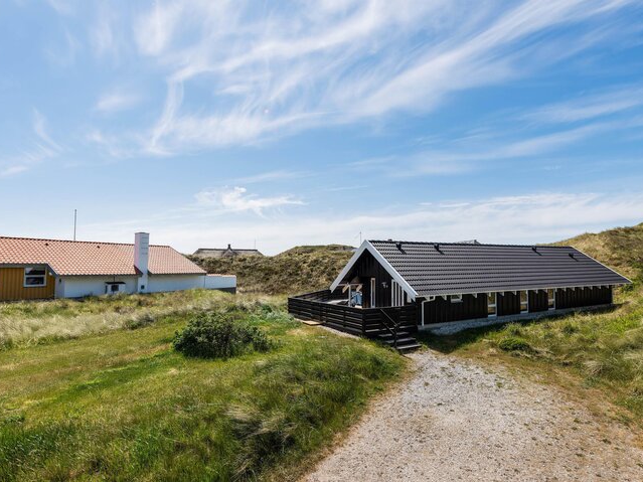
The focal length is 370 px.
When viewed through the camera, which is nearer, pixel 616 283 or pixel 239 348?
pixel 239 348

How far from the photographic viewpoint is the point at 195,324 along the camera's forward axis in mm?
15128

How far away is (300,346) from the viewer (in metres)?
14.6

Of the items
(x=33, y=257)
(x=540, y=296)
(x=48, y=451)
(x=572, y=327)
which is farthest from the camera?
(x=33, y=257)

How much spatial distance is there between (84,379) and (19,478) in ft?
18.3

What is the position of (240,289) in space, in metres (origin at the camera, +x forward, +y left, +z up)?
(47.49, 10.30, -6.23)

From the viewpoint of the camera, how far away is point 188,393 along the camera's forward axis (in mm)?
9402

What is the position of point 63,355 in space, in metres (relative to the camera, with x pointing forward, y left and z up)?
(14.68, 10.24, -4.57)

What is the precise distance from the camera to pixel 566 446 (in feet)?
27.0

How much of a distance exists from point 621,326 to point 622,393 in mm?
9643

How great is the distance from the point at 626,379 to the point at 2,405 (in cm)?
1821

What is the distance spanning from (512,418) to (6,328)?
2148cm

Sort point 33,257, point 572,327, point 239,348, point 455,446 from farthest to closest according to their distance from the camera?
1. point 33,257
2. point 572,327
3. point 239,348
4. point 455,446

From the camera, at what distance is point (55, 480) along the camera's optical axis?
246 inches

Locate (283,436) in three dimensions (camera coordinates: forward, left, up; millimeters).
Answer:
(7836, 808, -4125)

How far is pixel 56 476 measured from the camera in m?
6.32

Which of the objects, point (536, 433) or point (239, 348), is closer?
point (536, 433)

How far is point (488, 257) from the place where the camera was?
968 inches

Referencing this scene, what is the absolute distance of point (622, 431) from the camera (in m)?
9.03

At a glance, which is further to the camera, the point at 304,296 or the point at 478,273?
the point at 304,296

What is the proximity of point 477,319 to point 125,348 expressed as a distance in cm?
1765

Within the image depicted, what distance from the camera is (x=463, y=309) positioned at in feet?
66.6

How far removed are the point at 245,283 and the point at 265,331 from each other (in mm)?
34656
